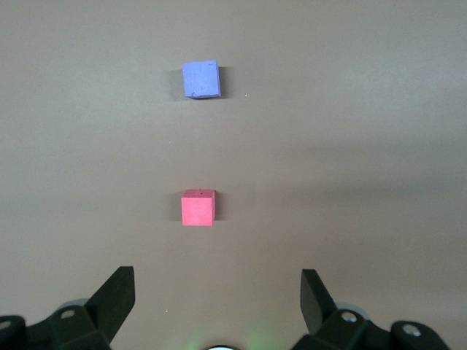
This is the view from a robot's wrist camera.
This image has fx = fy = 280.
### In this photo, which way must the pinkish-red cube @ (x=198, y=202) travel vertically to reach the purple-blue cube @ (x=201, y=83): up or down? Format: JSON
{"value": "up"}

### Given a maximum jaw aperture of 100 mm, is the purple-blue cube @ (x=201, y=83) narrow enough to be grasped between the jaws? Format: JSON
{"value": true}

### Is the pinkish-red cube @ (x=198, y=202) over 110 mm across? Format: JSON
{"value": false}

